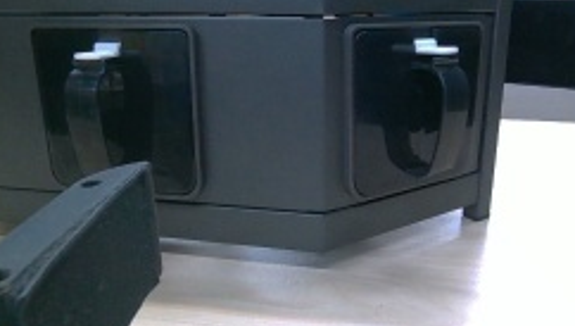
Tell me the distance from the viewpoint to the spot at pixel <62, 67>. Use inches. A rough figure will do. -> Roughly 8in
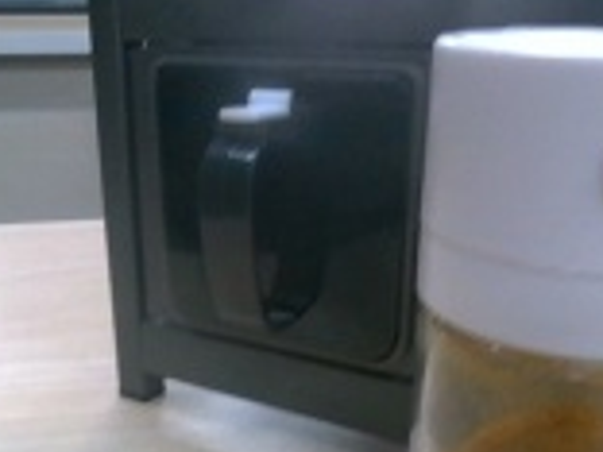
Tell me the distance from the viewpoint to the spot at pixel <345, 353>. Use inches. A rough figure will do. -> Roughly 11in
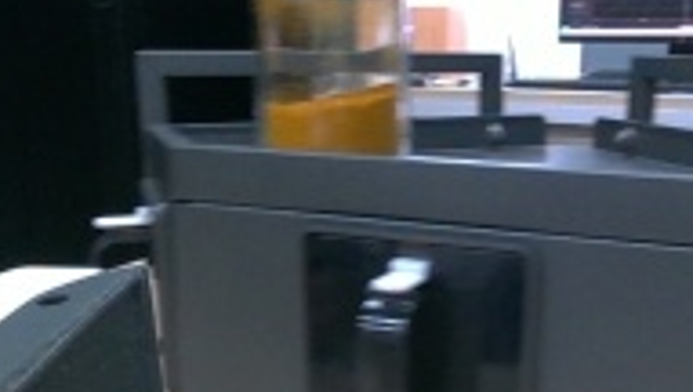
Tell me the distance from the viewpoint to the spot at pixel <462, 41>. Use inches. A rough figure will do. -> Roughly 158in
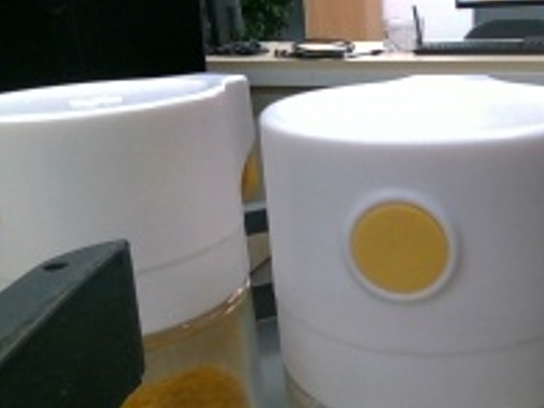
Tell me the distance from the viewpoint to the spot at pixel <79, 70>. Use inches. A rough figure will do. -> Roughly 57in
